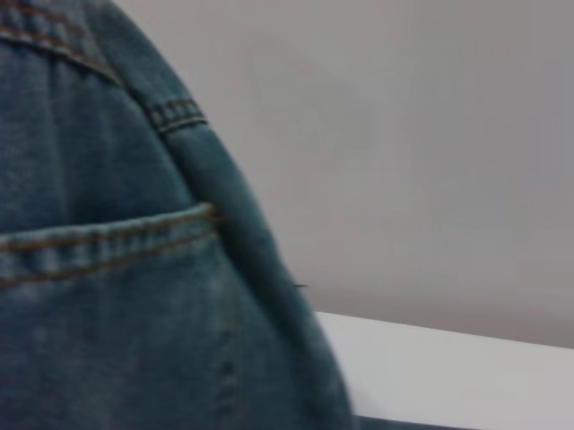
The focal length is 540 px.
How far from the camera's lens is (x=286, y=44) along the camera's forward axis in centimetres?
33.6

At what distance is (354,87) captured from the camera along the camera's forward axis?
332 millimetres

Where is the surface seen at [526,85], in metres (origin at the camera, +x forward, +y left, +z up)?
(0.294, -0.125, 0.070)

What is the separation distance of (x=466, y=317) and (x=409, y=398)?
0.339 feet

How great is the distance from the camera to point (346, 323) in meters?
0.374

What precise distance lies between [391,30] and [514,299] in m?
0.187

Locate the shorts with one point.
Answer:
(117,296)

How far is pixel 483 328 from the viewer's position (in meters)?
0.369

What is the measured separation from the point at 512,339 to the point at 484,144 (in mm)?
135

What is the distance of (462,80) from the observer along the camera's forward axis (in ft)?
1.003

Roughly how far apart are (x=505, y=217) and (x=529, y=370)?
0.293ft

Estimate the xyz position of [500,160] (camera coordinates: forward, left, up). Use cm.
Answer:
(31.7, -12.1, 3.2)

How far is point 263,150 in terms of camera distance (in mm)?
377

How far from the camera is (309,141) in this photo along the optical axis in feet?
1.183

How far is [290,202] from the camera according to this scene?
38.9cm
